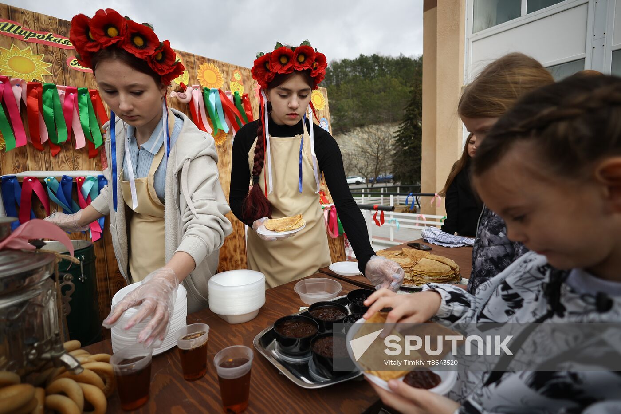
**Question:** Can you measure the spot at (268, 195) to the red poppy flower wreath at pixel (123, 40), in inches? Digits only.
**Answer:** 23.8

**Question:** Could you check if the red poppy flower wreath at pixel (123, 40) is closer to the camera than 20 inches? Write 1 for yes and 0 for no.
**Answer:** 0

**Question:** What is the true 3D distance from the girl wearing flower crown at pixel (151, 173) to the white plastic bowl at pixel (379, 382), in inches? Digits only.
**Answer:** 30.1

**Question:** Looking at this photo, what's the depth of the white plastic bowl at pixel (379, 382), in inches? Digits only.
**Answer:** 20.8

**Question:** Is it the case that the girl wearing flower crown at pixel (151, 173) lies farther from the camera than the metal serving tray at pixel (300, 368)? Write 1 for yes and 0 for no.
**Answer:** 1

